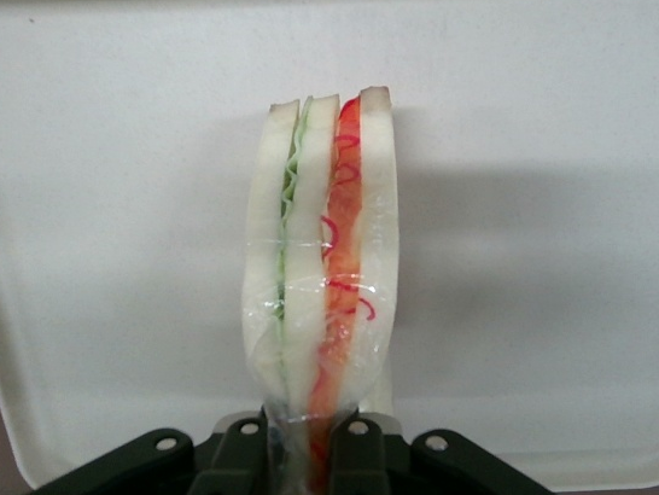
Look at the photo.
The range from the camera to the cream tray near x=567, y=164 is 21 centimeters.
The range from the camera to the sandwich near x=321, y=273 is 14 centimeters.
The range from the camera to point x=594, y=214 is 22 centimeters.
The range from the camera to point x=336, y=490 is 9 centimeters.
The range from the camera to point x=275, y=226 is 15 centimeters.
The range from the camera to point x=126, y=70 is 21 centimeters.
For point x=459, y=129 versus point x=97, y=296, closer to the camera is point x=459, y=129.
The depth of point x=100, y=81 is 21 centimeters.
